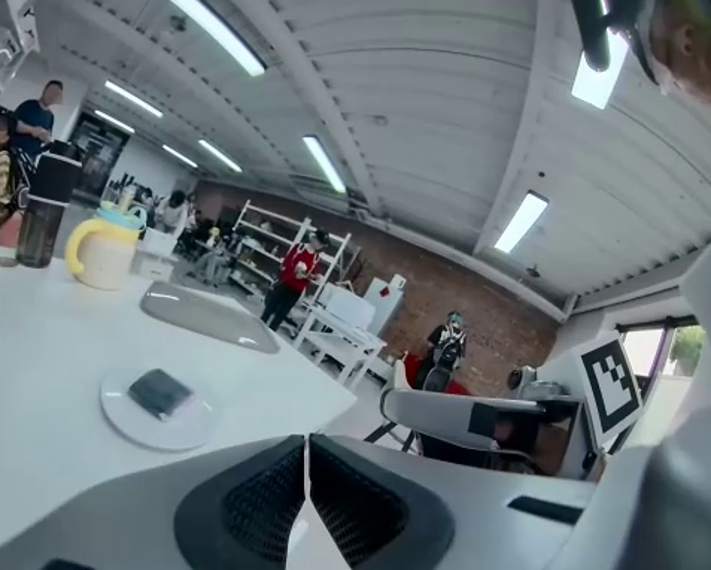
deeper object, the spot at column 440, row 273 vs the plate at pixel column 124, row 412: The spot at column 440, row 273
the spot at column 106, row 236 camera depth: 27 centimeters
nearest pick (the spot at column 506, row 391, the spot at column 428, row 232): The spot at column 506, row 391
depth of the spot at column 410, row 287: 416 centimeters
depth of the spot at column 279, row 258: 437 centimeters
